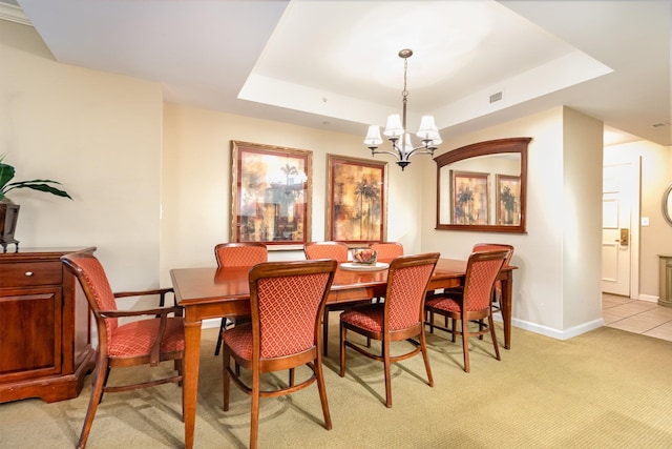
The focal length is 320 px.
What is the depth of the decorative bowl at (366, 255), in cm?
274.8
